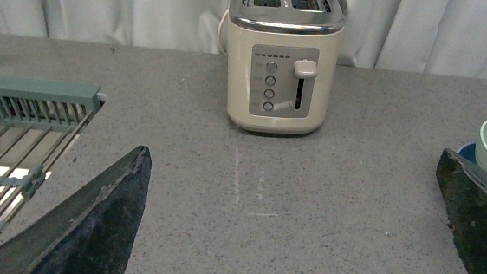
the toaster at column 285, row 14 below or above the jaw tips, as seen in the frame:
above
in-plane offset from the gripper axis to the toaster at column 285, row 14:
right by 23 mm and down by 61 mm
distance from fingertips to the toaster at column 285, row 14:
348 mm
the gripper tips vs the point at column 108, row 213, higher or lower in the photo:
higher
